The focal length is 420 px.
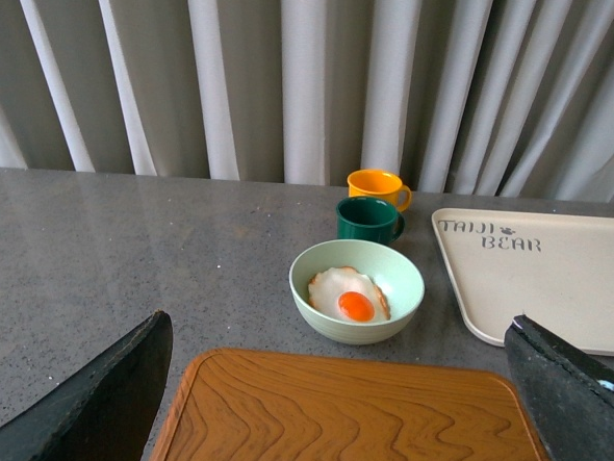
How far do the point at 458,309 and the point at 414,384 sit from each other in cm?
13.4

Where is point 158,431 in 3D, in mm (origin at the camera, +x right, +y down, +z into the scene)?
(-117, 159, 320)

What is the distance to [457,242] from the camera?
0.571m

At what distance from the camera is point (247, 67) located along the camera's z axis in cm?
62.6

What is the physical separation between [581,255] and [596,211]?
15.9cm

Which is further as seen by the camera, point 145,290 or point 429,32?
point 429,32

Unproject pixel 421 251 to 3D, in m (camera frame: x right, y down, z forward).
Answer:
(0.152, 0.028, 0.554)

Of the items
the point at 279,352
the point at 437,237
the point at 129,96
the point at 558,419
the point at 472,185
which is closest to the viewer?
the point at 558,419

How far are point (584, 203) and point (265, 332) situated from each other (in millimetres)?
585

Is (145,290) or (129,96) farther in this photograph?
(129,96)

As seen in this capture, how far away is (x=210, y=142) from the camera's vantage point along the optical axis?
2.262 feet

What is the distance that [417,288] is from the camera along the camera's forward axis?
40.5cm

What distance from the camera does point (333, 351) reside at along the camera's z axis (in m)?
0.396

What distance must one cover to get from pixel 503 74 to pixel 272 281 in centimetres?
42.3

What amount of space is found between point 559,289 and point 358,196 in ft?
0.858

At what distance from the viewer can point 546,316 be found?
1.475ft

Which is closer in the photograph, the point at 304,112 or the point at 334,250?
the point at 334,250

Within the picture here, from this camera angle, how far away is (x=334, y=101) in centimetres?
63.8

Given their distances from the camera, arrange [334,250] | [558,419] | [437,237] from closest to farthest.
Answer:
[558,419] → [334,250] → [437,237]

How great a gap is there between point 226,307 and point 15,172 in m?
0.566

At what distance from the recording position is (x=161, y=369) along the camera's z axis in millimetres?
92

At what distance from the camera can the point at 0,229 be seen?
1.884ft

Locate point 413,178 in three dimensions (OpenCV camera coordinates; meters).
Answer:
(0.185, -0.090, 0.728)
